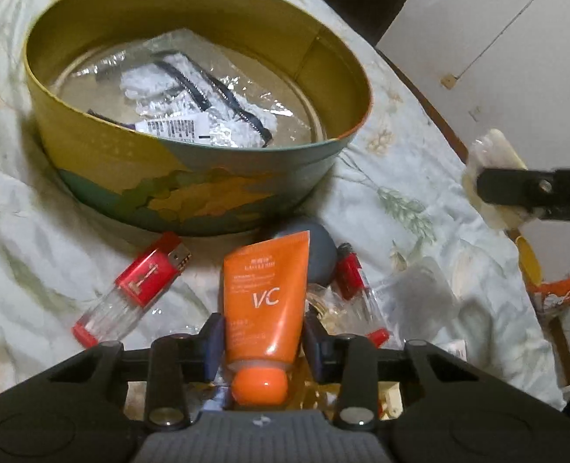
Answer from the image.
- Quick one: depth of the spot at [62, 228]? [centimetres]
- 16 cm
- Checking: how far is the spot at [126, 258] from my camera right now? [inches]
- 7 in
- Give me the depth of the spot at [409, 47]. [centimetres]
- 188 cm
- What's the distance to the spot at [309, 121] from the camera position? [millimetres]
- 308 mm
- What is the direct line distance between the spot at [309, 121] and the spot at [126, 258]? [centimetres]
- 22 cm
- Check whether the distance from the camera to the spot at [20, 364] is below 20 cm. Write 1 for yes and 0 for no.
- 1
